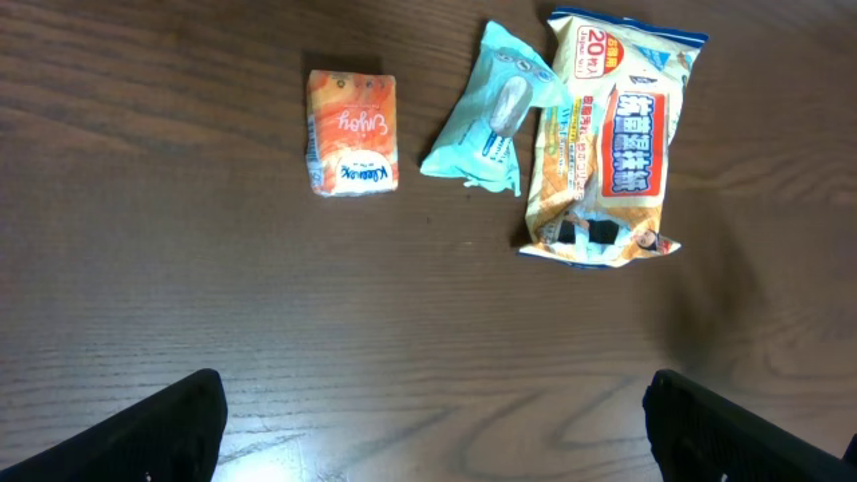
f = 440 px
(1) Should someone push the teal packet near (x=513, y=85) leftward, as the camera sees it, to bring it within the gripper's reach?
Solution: yes
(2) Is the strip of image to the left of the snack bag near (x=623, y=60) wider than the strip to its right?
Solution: yes
